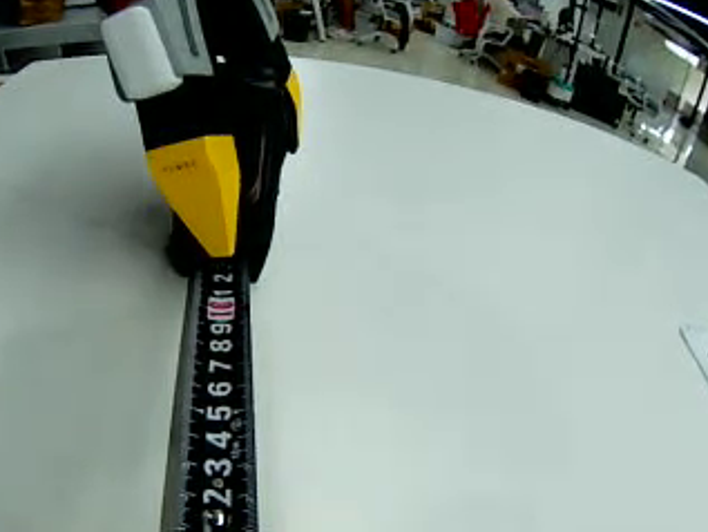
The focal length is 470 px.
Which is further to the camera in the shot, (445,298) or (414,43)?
(414,43)

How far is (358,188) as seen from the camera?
0.303 metres

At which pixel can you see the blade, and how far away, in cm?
(219, 399), 14.1 cm

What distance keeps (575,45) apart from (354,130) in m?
4.940

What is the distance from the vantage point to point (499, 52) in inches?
176.29

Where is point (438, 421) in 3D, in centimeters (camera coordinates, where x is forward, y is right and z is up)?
(17.4, 3.5, -5.8)

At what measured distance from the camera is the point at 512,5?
4.333 m

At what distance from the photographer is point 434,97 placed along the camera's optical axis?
52.7 centimetres

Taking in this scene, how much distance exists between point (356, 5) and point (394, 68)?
118.7cm

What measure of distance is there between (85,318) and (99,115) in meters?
0.244

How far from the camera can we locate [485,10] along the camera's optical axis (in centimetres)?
446.3

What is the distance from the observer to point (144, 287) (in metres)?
0.192

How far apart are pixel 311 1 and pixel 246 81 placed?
4.316m

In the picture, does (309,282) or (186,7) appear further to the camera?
(309,282)

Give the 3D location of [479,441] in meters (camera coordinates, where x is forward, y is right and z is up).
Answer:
(0.171, 0.052, -0.065)

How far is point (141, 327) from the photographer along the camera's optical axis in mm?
174

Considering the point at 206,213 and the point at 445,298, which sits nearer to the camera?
the point at 206,213

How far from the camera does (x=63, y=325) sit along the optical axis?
16.5cm
